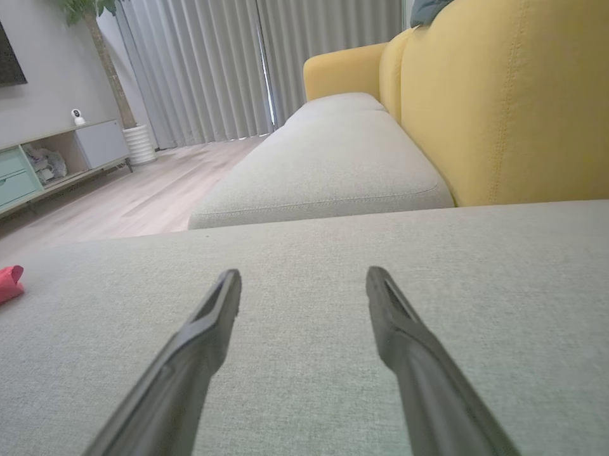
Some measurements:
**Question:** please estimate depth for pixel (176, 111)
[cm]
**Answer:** 383.2 cm.

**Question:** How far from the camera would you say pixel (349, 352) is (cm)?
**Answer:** 20.4 cm.

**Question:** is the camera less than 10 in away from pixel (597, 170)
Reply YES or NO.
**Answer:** NO.

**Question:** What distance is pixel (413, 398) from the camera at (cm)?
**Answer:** 6.7 cm.

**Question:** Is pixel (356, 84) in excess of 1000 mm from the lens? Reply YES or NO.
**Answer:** YES.

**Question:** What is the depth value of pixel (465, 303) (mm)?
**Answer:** 229 mm.

